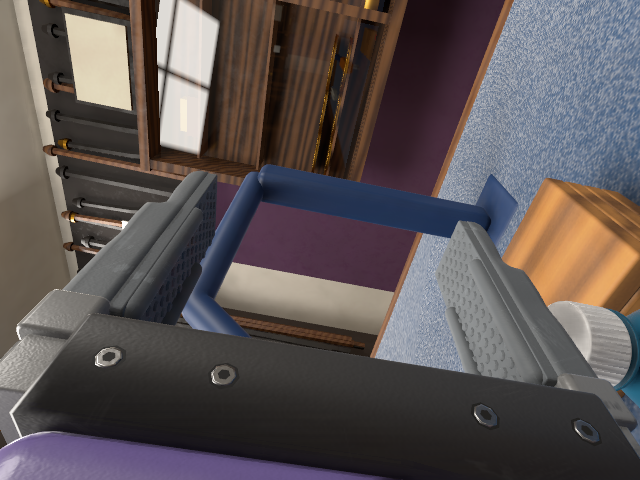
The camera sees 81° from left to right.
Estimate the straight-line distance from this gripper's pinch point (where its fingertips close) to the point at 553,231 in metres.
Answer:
0.25

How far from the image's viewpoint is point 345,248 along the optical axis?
288.6 cm

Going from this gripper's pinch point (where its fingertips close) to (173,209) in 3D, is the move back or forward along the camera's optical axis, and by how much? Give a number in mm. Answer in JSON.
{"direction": "back", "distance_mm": 39}

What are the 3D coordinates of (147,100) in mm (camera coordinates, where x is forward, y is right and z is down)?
(1852, -850, -687)

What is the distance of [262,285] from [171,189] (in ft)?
3.58

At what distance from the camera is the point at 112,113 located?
88.65 inches

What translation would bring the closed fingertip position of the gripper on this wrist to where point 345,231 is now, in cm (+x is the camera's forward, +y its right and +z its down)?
(265.5, 18.5, -5.8)

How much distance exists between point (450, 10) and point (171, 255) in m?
2.44

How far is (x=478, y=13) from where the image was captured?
6.716 feet

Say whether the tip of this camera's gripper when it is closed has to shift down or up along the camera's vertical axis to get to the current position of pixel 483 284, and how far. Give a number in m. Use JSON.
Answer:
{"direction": "down", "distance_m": 0.019}

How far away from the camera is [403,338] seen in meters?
0.89

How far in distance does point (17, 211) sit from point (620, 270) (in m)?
3.14

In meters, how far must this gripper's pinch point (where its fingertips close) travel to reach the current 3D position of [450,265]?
0.05

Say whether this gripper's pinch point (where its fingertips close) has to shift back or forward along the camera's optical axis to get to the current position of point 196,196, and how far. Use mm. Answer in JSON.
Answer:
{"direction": "back", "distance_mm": 28}

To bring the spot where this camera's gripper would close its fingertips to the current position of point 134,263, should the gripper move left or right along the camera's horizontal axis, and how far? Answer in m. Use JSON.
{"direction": "left", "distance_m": 0.050}

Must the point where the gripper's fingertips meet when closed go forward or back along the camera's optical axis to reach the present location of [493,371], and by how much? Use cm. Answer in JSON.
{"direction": "back", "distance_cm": 4.6}

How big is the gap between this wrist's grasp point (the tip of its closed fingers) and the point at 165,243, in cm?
7.1

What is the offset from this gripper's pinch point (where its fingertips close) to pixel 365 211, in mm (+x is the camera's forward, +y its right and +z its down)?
(410, 63, -38)

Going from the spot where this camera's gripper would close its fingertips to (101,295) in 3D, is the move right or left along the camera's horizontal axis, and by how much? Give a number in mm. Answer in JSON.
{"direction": "left", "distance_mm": 52}

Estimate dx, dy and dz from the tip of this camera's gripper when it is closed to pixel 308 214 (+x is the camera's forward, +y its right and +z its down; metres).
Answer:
(2.598, -0.090, -0.182)
